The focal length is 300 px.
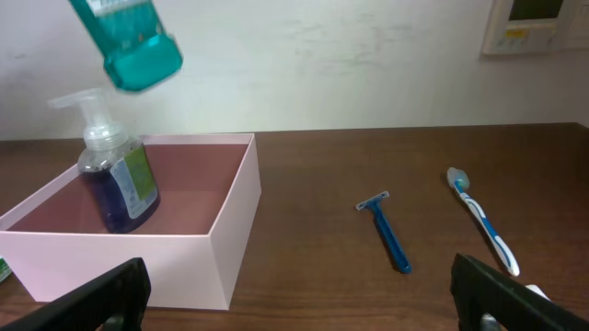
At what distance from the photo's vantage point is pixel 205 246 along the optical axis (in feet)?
0.726

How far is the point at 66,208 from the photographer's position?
12.72 inches

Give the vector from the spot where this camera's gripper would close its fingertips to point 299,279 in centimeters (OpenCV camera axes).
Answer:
(0.8, 8.0, 20.1)

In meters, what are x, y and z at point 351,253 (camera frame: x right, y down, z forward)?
(0.064, 0.097, 0.324)

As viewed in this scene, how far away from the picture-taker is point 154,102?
24.03 inches

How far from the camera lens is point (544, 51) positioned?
535 mm

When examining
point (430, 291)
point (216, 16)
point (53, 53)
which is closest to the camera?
point (430, 291)

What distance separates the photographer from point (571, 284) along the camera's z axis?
0.278 m

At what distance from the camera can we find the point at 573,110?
0.603m

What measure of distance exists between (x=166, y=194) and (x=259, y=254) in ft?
0.614

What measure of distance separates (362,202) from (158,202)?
0.281 metres

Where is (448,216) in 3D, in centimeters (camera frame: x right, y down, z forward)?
(19.5, 6.5, 37.0)

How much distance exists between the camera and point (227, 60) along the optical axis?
564 millimetres

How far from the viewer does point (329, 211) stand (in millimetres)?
391

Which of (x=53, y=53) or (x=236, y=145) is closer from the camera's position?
(x=236, y=145)

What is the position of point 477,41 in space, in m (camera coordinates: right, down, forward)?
(0.337, -0.223, 0.538)

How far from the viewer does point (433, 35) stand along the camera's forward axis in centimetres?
53.4

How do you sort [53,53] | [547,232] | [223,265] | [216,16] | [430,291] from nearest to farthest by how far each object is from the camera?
[223,265]
[430,291]
[547,232]
[216,16]
[53,53]

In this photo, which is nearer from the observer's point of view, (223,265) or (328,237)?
(223,265)

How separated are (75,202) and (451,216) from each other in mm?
445

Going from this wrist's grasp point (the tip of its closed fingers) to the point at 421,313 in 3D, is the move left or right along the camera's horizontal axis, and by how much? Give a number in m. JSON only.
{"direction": "right", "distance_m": 0.113}

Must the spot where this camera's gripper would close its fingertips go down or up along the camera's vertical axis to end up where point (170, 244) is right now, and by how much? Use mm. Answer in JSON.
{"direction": "down", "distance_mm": 24}

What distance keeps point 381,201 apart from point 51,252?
1.169 ft

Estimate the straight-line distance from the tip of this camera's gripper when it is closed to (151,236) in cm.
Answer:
16.3

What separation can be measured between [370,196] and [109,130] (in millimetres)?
331

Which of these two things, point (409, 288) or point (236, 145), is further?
point (236, 145)

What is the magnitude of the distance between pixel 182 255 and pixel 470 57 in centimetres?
59.3
